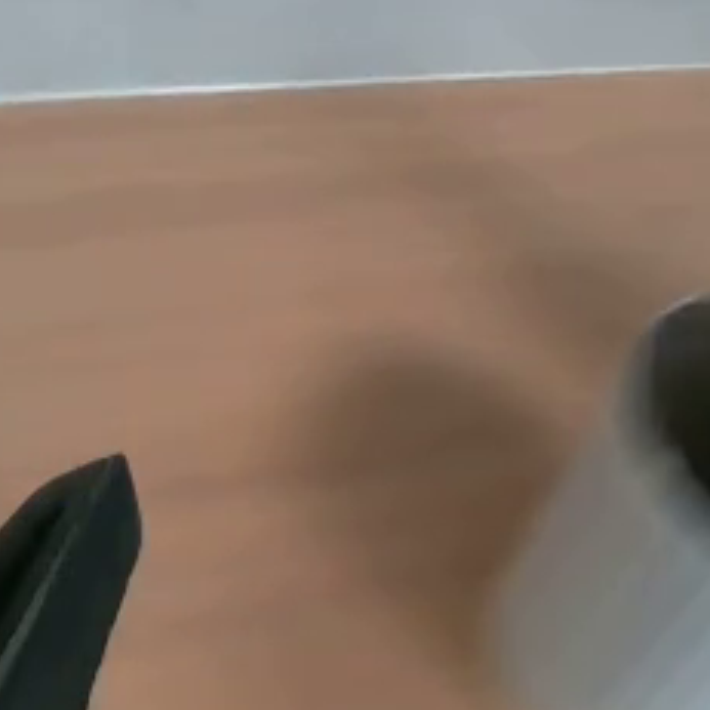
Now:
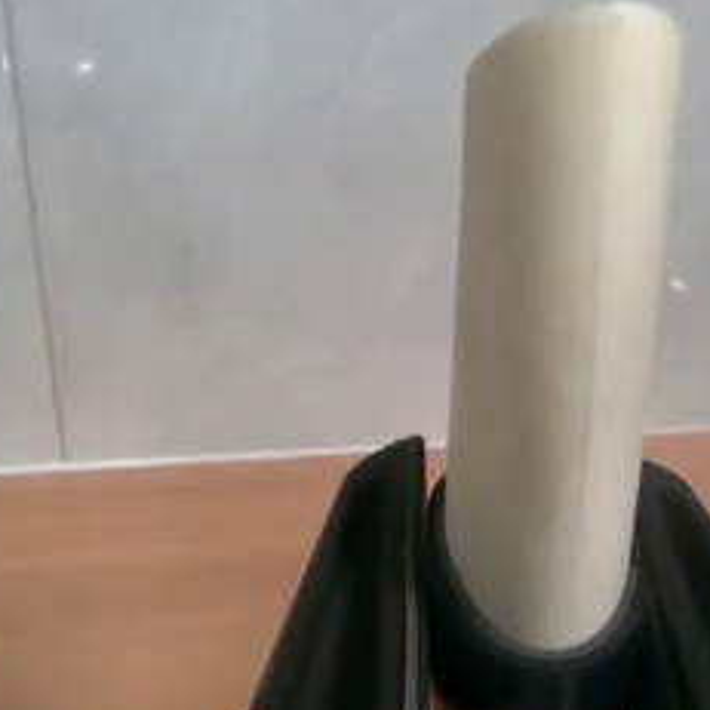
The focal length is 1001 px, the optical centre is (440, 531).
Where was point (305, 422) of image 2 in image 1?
[363, 46]
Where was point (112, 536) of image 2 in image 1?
[223, 155]
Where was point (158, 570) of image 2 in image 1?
[272, 184]
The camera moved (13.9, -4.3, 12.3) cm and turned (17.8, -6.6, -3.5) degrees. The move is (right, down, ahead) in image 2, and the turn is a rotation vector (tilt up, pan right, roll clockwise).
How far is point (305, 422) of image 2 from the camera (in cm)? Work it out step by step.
In image 1: (363, 46)
Lens distortion: small
With the camera's turn undone = (363, 46) rotated by (-17.8, 6.6, 3.5) degrees = (499, 390)
Disparity in x = 499 - 305 = 194 px
Pixels from centre = 499 - 440 = 59 px
Depth = (focal length × move right - pixels from centre × move ahead) / disparity = (1001 × 13.9 - 59 × 12.3) / 194 = (13913.9 - 725.7) / 194 = 13188.2 / 194 = 68.0 cm
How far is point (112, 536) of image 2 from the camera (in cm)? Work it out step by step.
In image 1: (223, 155)
Lens distortion: small
With the camera's turn undone = (223, 155) rotated by (-17.8, 6.6, 3.5) degrees = (364, 478)
Disparity in x = 364 - 112 = 252 px
Pixels from centre = 364 - 440 = -76 px
Depth = (focal length × move right - pixels from centre × move ahead) / disparity = (1001 × 13.9 - (-76) × 12.3) / 252 = (13913.9 - (-934.8)) / 252 = 14848.7 / 252 = 58.9 cm
